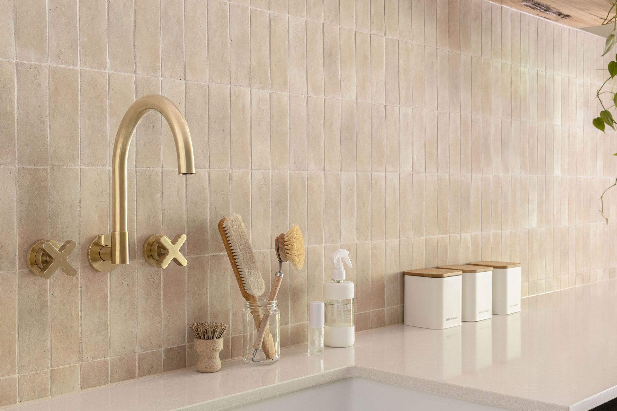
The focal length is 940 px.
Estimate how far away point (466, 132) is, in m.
2.163
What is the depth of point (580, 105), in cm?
258.2
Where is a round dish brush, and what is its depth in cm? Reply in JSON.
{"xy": [284, 254], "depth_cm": 166.6}
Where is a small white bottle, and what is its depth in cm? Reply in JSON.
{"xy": [339, 304], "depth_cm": 175.3}
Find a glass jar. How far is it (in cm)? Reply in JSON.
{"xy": [269, 336], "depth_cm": 163.3}
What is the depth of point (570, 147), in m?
2.548
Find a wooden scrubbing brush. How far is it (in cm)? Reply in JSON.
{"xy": [245, 269], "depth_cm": 162.3}
